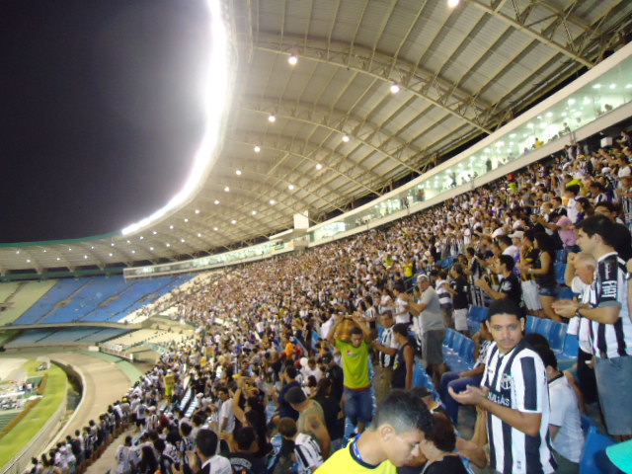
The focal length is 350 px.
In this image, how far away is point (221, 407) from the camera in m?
5.80

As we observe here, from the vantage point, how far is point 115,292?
52344 mm

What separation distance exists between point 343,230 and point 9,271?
53314 millimetres

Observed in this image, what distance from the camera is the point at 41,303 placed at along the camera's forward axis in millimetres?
48812

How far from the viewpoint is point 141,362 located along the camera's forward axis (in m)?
29.1

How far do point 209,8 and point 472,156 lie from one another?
50.0ft

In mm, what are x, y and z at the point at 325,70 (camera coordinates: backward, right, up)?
(-17828, 472, 8364)

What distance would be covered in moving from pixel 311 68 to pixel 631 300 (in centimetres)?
1806

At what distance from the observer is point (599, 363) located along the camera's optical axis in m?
2.22

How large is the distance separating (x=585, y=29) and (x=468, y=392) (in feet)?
54.3

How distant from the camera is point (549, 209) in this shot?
21.5 ft

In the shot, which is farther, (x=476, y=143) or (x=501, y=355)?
(x=476, y=143)

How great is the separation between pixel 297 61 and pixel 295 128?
6915 millimetres

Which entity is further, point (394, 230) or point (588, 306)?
point (394, 230)

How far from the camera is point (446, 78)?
17406mm

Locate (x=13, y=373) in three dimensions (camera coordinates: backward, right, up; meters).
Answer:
(-25.94, -22.14, -10.00)

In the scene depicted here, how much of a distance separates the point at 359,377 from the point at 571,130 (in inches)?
586

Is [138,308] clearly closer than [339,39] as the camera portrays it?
No

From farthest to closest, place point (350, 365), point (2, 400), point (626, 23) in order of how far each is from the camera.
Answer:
point (2, 400) > point (626, 23) > point (350, 365)

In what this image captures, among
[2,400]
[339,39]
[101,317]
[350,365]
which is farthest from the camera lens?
[101,317]

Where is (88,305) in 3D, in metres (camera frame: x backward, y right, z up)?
(-48.31, -31.01, -9.35)

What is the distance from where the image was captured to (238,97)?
1734cm

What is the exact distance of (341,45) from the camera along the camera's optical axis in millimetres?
15891
